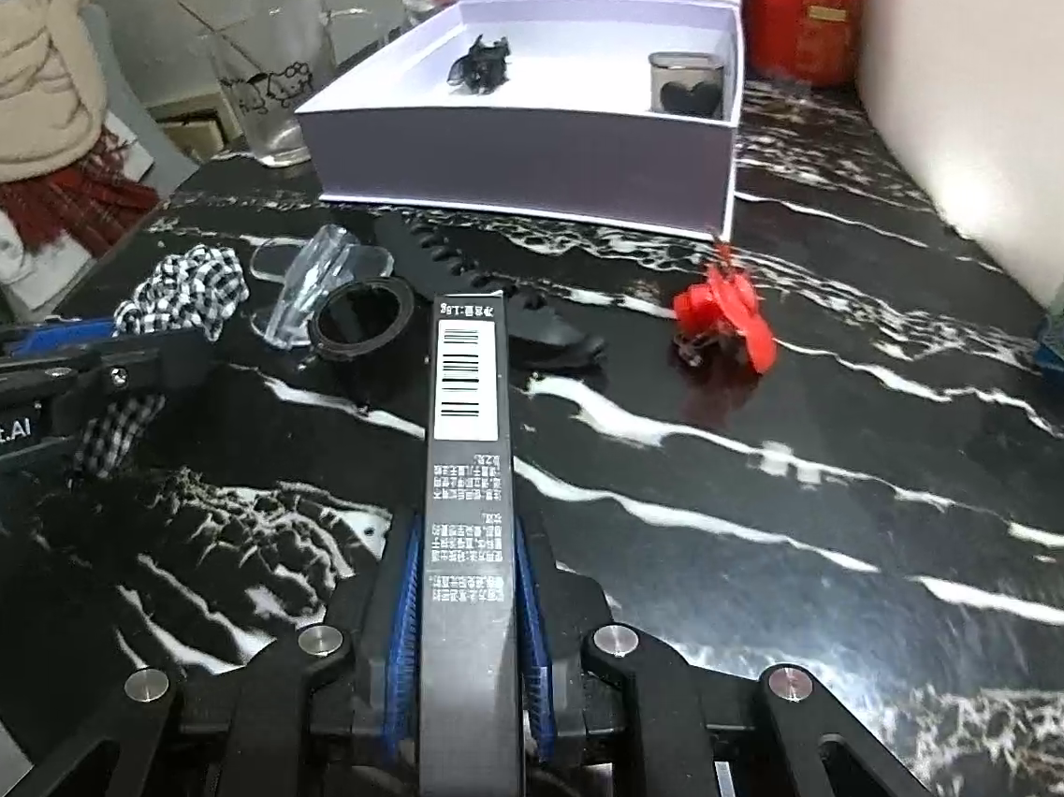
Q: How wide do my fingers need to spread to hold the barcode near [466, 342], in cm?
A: 1.3 cm
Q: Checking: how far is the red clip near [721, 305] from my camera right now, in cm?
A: 17.7 cm
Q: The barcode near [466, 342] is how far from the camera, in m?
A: 0.133 m
